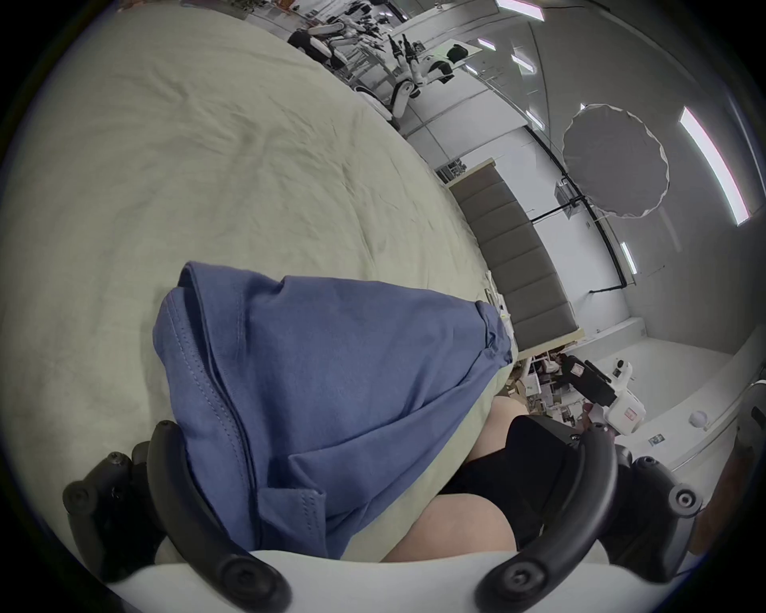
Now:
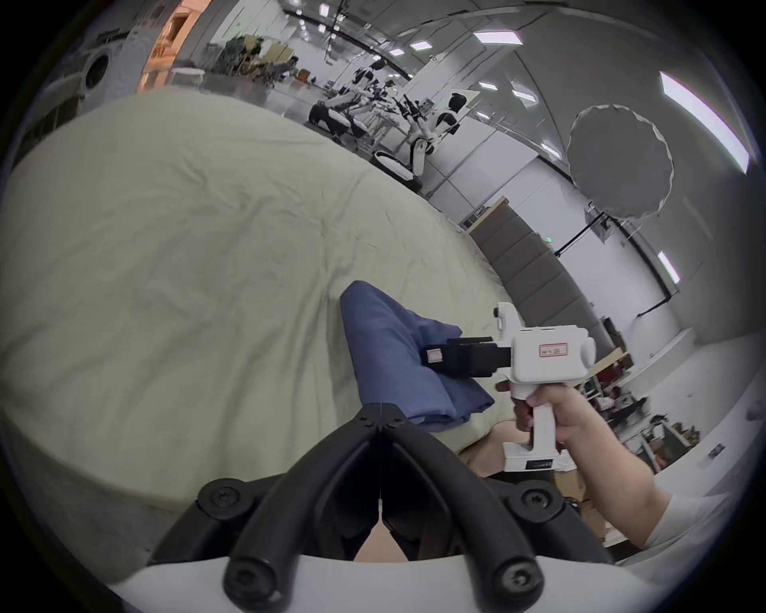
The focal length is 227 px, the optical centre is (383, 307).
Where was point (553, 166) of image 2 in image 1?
[533, 134]
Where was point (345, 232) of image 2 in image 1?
[368, 186]
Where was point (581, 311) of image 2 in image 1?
[553, 288]
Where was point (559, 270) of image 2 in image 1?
[536, 244]
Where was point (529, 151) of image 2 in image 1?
[517, 118]
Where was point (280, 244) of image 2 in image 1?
[307, 204]
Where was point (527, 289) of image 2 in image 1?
[502, 255]
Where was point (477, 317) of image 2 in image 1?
[472, 288]
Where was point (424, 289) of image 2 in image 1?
[438, 260]
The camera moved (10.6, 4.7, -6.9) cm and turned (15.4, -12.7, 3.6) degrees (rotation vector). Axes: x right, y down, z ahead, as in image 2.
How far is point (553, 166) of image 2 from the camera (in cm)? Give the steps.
In image 1: (533, 134)
Lens distortion: too large to triangulate
Depth by eye ≈ 530.1 cm
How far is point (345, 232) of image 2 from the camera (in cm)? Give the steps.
In image 1: (368, 186)
Lens distortion: too large to triangulate
Depth by eye ≈ 38.6 cm
